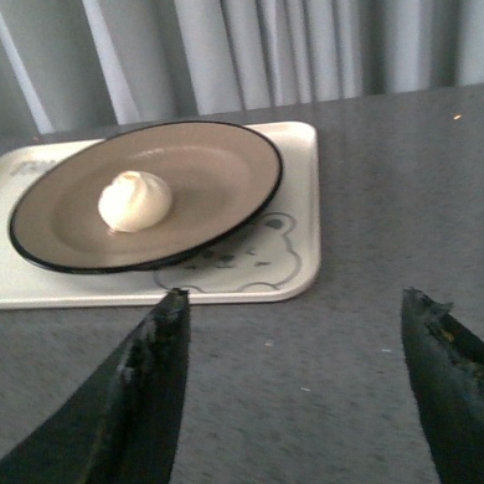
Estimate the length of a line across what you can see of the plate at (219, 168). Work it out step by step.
True size ≈ 22.0 cm
Edges: (9, 235), (282, 163)
Size in the image = sqrt((282 - 9)^2 + (235 - 163)^2) = 282 px
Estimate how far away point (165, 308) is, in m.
0.09
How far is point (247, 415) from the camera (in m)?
0.27
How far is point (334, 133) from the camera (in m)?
0.56
